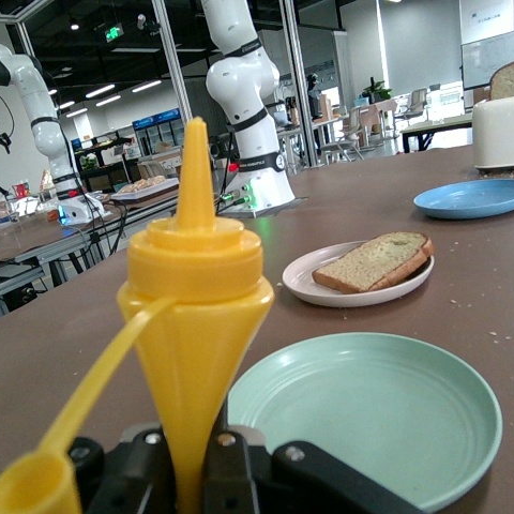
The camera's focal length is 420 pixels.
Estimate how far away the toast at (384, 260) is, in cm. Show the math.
Physical size ≈ 14.5 cm
Edge pixels: (325, 286), (431, 241)
Size in the image = sqrt((431 - 325)^2 + (286 - 241)^2) = 115 px
Distance = focal length * physical size / size in the image = 420 * 14.5 / 115 = 53.0 cm
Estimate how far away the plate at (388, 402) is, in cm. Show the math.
Physical size ≈ 19.6 cm
Edge pixels: (258, 363), (496, 453)
Size in the image = sqrt((496 - 258)^2 + (453 - 363)^2) = 254 px
Distance = focal length * physical size / size in the image = 420 * 19.6 / 254 = 32.4 cm
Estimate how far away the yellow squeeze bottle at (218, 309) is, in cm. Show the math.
Physical size ≈ 3.6 cm
Edge pixels: (144, 331), (273, 294)
Size in the image = sqrt((273 - 144)^2 + (331 - 294)^2) = 134 px
Distance = focal length * physical size / size in the image = 420 * 3.6 / 134 = 11.3 cm
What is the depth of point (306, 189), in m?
1.321
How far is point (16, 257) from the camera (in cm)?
140.7
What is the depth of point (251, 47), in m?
1.046
